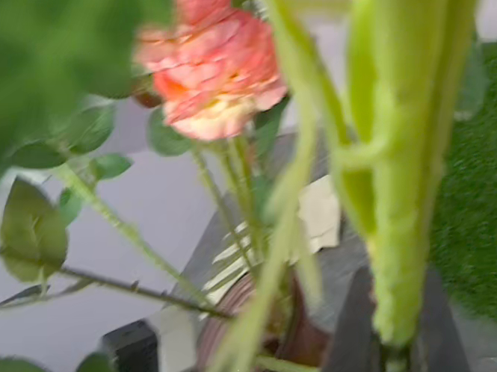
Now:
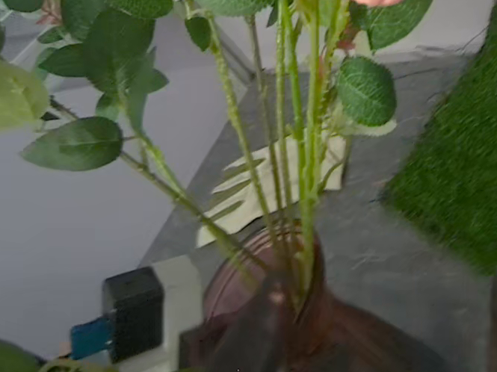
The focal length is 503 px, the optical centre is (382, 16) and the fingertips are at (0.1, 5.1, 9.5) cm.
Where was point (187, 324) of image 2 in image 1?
[182, 366]
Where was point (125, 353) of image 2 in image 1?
out of view
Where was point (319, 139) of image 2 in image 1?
[304, 204]
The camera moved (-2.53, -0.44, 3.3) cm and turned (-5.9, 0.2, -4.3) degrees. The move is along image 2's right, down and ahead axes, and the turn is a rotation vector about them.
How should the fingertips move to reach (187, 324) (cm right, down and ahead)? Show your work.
Match in image 1: (182, 366)
Lens distortion: small, but non-square pixels can throw off triangulation
Depth by eye: about 27.3 cm
Right of the camera: about -10.6 cm
Down from the camera: about 15.6 cm
From the fingertips = (right, down, depth) - fingertips = (-10.6, 15.6, 27.3) - (0.1, 5.1, 9.5) = (-10.7, 10.5, 17.8) cm
Between the fingers? no
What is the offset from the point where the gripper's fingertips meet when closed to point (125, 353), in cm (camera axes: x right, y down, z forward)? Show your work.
Match in image 1: out of view, so can't triangulate
Depth by eye: about 25.6 cm
Right of the camera: about -13.1 cm
Down from the camera: about 16.0 cm
From the fingertips = (right, down, depth) - fingertips = (-13.1, 16.0, 25.6) - (0.1, 5.1, 9.5) = (-13.2, 10.9, 16.1) cm
Between the fingers? no
